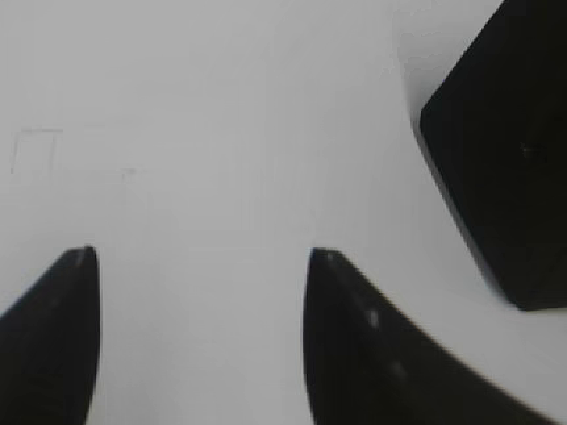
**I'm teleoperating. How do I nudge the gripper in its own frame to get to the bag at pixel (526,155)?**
Right: 6.2 in, down: 2.0 in, forward: 7.3 in.

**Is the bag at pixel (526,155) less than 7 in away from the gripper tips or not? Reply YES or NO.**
NO.

